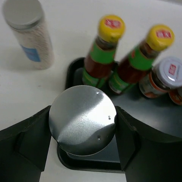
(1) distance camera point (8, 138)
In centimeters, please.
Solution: 6.9
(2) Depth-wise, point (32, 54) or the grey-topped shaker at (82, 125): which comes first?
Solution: grey-topped shaker at (82, 125)
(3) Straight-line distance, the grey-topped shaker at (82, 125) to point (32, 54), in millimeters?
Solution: 222
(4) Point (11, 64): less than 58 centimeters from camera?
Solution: yes
